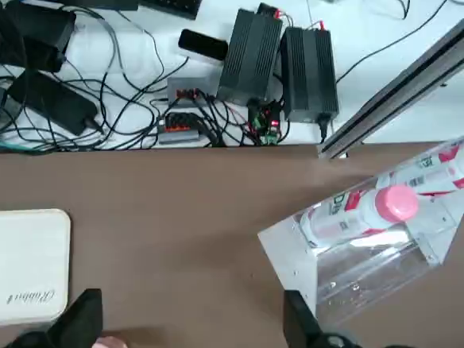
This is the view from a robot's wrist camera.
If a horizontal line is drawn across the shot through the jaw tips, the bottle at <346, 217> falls above it.
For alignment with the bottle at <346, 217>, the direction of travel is right.
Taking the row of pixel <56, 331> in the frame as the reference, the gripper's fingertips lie above it.
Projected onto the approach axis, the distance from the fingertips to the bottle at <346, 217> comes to 22.6 cm.
